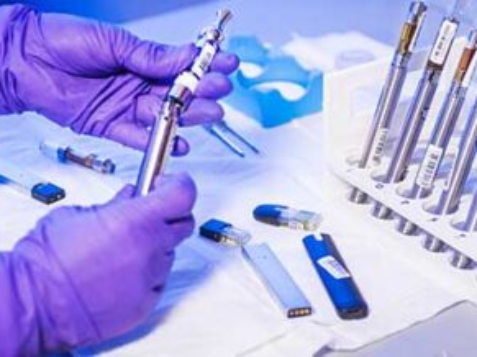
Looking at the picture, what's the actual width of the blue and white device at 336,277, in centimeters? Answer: 1.7 centimeters
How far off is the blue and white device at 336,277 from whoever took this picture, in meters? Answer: 0.936 meters
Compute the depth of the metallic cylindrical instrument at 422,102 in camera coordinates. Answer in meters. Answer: 0.995 meters
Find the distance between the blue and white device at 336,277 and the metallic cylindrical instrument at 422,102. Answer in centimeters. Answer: 13.0 centimeters
